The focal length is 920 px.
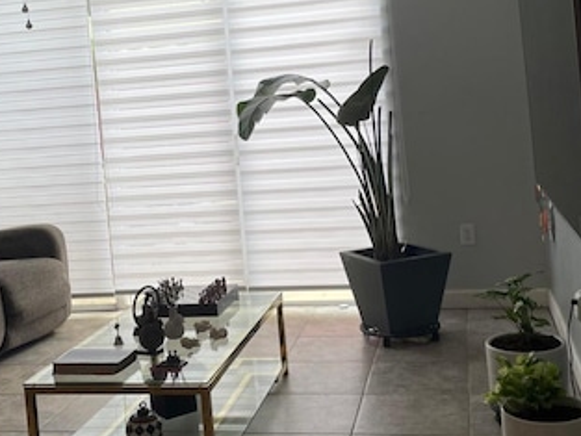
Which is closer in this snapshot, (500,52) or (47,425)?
(47,425)

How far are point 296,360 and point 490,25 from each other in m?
2.12

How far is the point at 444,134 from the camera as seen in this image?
511 centimetres

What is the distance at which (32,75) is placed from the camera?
5.49 meters

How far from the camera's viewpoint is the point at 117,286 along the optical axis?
219 inches

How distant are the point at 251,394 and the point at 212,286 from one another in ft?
1.56

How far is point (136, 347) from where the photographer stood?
10.9 ft

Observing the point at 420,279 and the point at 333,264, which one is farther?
the point at 333,264

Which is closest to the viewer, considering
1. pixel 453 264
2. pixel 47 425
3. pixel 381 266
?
pixel 47 425

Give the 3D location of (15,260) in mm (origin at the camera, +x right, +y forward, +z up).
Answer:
(-1490, 4944, -231)

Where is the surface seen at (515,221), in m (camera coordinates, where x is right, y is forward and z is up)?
(1.22, 5.10, -0.02)

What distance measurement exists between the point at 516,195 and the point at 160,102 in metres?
2.09

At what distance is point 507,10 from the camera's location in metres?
4.96

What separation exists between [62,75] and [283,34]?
54.4 inches

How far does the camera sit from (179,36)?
529cm

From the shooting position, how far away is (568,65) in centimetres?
227

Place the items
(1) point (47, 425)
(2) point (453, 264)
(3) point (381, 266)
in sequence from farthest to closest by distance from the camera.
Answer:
(2) point (453, 264) → (3) point (381, 266) → (1) point (47, 425)

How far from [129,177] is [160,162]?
0.22 meters

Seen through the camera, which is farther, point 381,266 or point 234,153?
point 234,153

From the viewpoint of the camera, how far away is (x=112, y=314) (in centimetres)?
547

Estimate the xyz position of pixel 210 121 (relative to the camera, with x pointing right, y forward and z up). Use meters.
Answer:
(-0.47, 5.32, 0.56)

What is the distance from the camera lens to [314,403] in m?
3.73

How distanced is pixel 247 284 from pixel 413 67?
1.56 meters
